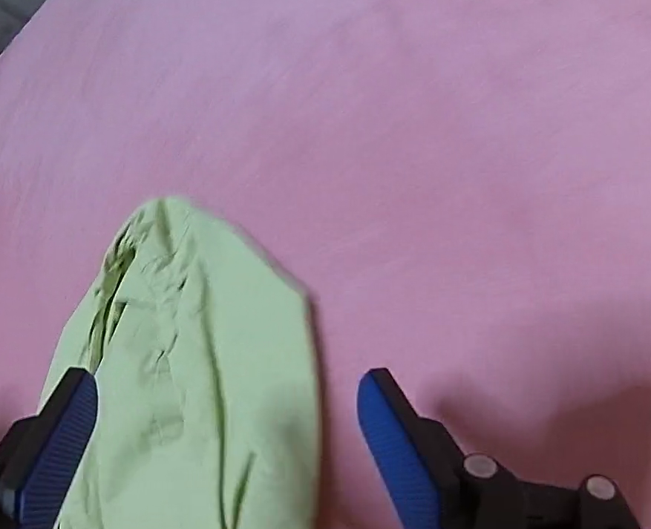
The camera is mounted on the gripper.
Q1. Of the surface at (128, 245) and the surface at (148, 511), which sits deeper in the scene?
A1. The surface at (128, 245)

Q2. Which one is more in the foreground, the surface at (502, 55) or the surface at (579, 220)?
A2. The surface at (579, 220)

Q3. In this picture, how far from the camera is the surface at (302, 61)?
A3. 266 mm

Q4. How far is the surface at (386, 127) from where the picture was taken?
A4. 221 mm

